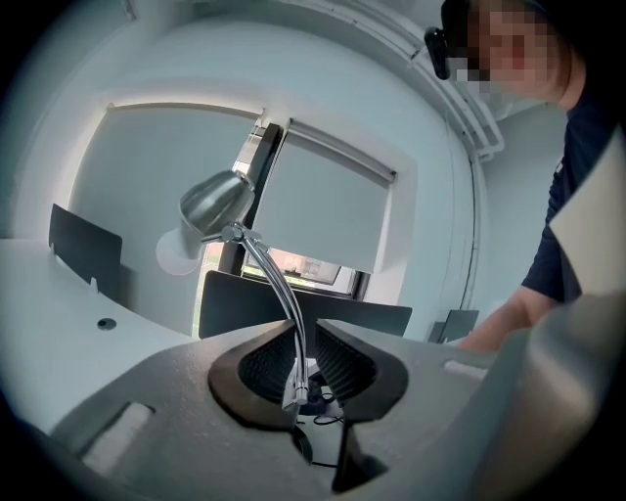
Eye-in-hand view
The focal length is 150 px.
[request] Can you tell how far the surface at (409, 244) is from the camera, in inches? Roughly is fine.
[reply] 26 inches
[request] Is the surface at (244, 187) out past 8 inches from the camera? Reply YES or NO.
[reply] NO
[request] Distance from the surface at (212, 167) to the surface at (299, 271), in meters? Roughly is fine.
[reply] 0.82 meters
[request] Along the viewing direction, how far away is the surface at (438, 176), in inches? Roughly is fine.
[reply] 30 inches
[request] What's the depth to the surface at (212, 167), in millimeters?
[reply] 524 millimeters
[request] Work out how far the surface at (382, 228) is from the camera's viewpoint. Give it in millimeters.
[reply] 838 millimeters
